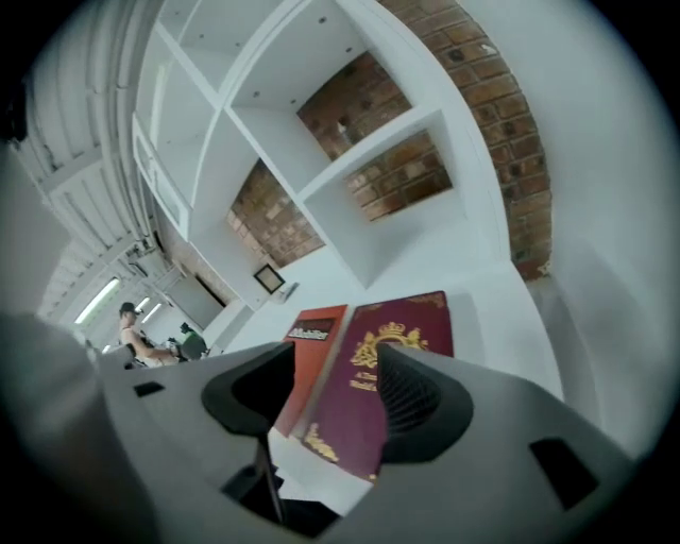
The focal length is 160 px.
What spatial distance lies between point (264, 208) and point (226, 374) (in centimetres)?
83.4

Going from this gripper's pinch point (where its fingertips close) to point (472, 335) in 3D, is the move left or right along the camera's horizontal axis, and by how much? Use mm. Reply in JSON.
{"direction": "right", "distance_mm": 185}

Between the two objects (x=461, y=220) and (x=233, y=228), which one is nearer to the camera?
(x=461, y=220)

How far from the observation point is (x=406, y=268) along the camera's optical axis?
0.346m

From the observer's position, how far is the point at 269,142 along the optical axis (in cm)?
25.0

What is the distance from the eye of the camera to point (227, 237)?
78.4cm

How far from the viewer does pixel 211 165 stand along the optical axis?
1.100ft

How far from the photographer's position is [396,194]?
482 mm

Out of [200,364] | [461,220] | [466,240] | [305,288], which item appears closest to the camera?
[200,364]

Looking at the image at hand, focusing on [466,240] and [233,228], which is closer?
[466,240]

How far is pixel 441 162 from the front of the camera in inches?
14.43

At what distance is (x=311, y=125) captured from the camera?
0.424 meters

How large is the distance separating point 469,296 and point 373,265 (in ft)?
0.802

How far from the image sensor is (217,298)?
223.8 centimetres

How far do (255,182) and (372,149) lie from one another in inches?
26.29

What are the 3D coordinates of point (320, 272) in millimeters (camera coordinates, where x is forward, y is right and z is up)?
(679, -78, -19)

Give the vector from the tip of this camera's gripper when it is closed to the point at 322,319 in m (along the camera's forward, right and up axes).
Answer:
(0.232, -0.028, -0.058)

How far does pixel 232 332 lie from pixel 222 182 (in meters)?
1.149

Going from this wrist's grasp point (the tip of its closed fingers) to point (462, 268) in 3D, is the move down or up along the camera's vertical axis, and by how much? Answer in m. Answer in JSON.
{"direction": "up", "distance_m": 0.053}

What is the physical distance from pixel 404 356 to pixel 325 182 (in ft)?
0.838

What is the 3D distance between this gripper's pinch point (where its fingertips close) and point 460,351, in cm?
18.4

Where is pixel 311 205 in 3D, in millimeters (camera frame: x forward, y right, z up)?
(298, -52, 121)

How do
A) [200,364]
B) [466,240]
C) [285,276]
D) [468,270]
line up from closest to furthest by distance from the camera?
[200,364] → [468,270] → [466,240] → [285,276]

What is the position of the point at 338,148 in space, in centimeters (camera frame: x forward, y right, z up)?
(45.1, -0.1, 38.8)

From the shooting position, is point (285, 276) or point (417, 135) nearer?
point (417, 135)

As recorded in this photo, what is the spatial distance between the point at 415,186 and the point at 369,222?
7.40 inches

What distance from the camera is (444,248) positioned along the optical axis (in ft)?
1.028
